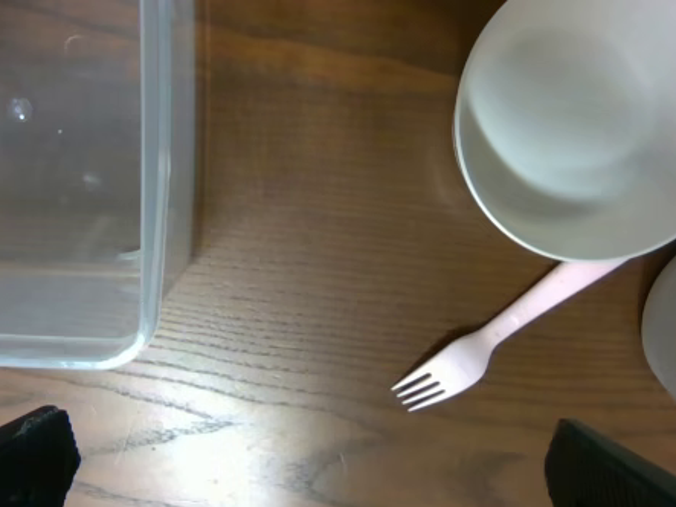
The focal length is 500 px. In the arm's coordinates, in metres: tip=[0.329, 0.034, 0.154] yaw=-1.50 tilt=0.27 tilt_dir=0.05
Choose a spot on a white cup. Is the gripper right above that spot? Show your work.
White cup: at (611, 92)
Spot straight below the gripper: (304, 288)
Error right in the picture ≈ 0.147 m
Error up in the picture ≈ 0.098 m
Picture right, in the arm's axes = (cos(yaw), sin(yaw)) = (cos(-1.50), sin(-1.50)) = (0.071, -0.997)
Picture up, in the arm's axes = (-sin(yaw), cos(yaw)) = (0.997, 0.071)
Move = error right × picture right + error up × picture up = 0.147 × (0.071, -0.997) + 0.098 × (0.997, 0.071) = (0.108, -0.140) m
Goal = tip + move = (0.329, 0.034) + (0.108, -0.140) = (0.437, -0.106) m
Length of the move = √(0.108² + (-0.140)²) = 0.177 m
Lined up (within 0.02 m)? 0.177 ≥ 0.02, so no
